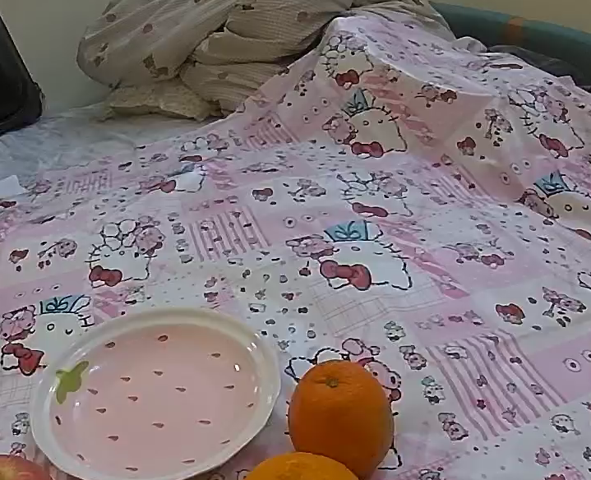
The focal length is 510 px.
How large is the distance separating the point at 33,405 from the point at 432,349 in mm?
332

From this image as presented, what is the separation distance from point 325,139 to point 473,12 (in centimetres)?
77.2

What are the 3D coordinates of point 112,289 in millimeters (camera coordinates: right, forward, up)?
(-204, 539, -52)

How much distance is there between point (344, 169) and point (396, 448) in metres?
0.48

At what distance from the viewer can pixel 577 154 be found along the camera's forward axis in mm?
658

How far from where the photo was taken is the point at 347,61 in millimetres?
864

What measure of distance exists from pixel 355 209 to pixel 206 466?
41.1 centimetres

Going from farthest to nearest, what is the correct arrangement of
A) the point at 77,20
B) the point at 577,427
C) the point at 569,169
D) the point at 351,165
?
the point at 77,20, the point at 351,165, the point at 569,169, the point at 577,427

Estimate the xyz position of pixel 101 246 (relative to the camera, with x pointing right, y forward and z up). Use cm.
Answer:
(-24.4, 61.2, -0.2)

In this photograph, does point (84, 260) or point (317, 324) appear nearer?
point (317, 324)

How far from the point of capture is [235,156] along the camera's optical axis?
32.90 inches

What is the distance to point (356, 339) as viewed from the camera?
436 mm

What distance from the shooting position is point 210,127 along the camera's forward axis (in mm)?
1005

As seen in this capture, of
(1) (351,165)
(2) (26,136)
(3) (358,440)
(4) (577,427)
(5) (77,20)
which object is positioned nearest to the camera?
(3) (358,440)

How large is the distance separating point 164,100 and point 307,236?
2.489 feet

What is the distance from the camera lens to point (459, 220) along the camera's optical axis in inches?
24.00

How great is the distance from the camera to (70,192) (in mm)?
808

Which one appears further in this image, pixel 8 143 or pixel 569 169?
pixel 8 143

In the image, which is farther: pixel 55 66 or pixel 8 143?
pixel 55 66

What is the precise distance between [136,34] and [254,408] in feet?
3.47

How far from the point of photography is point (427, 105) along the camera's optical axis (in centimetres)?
77.2

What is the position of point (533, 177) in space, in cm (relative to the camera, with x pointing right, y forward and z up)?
(33.5, 65.6, 10.3)

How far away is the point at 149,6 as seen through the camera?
45.37 inches
